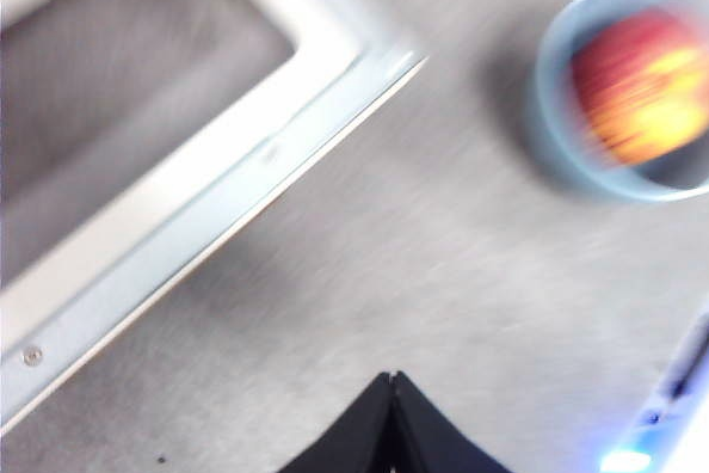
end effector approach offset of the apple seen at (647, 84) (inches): 6.9
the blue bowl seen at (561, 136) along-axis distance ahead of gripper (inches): 7.3
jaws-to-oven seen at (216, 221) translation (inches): 3.0 to the left, 0.5 up and 4.8 forward
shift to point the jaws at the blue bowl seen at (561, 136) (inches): 3.5 to the right and 1.6 up
